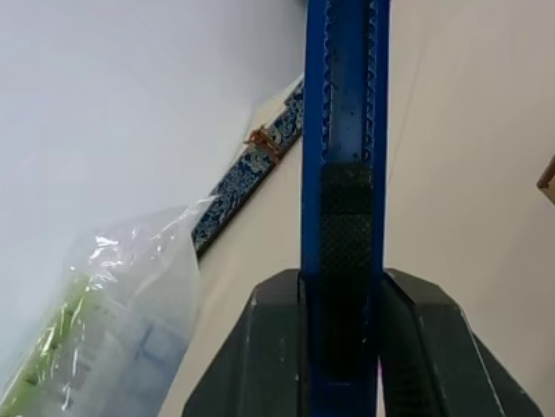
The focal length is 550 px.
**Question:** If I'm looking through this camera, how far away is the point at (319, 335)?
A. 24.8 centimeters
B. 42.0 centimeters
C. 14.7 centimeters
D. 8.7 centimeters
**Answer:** D. 8.7 centimeters

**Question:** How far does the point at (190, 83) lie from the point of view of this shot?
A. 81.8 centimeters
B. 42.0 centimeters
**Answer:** A. 81.8 centimeters

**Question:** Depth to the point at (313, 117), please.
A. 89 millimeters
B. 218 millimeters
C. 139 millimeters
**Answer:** A. 89 millimeters

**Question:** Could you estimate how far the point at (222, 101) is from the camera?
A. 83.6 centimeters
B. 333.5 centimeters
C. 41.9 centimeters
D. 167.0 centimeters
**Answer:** A. 83.6 centimeters

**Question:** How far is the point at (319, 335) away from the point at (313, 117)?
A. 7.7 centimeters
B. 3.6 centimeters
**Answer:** B. 3.6 centimeters

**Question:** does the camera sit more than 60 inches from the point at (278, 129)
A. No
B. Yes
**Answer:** A. No

